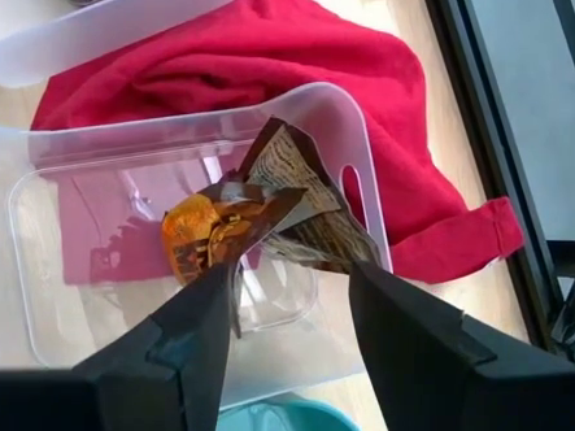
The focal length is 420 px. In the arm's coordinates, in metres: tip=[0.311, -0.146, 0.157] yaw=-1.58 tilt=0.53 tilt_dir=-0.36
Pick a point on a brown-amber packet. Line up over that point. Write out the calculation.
Brown-amber packet: at (222, 225)
Where the gripper would land: (212, 275)
Gap right in the image ~ -0.005 m (measured in the arm's xy plane; from this camera angle, the point appears right of the landing spot)
Gap up in the image ~ 0.023 m
Image right, in the arm's axes = (cos(yaw), sin(yaw)) = (cos(-1.58), sin(-1.58)) = (-0.009, -1.000)
Image up, in the arm's axes = (-sin(yaw), cos(yaw)) = (1.000, -0.009)
Move = gap right * image right + gap up * image up = -0.005 * (-0.009, -1.000) + 0.023 * (1.000, -0.009) = (0.023, 0.005) m
New position = tip + move = (0.311, -0.146) + (0.023, 0.005) = (0.334, -0.141) m
Length of the move = sqrt(0.023**2 + 0.005**2) = 0.024 m
Already lined up (within 0.02 m)? 0.024 >= 0.02, so no
